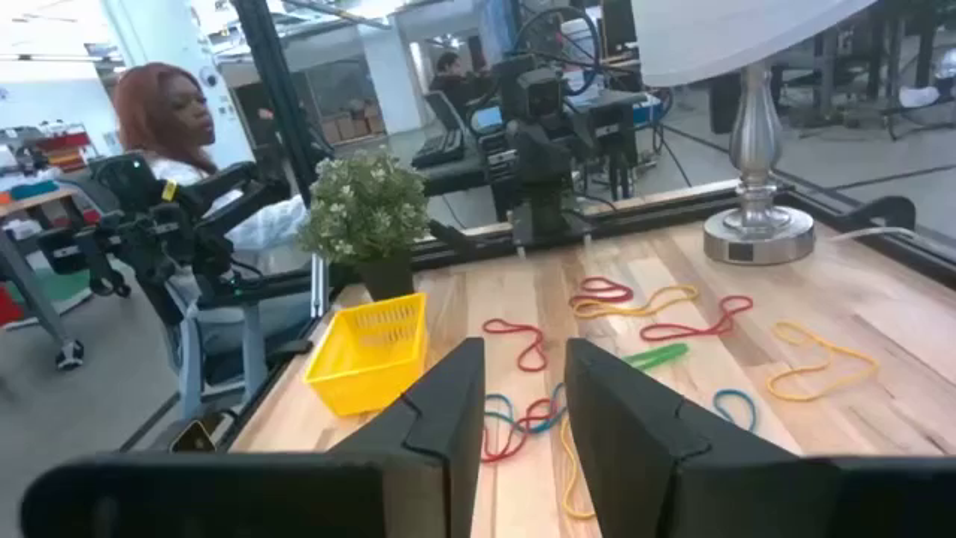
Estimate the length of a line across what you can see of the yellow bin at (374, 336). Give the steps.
Real size ≈ 12.0 cm
Edges: (306, 371), (425, 345)
Size in the image = √((425 − 306)² + (371 − 345)²) = 122 px
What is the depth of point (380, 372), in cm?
45.0
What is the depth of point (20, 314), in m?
2.656
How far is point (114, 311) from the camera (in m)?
3.601
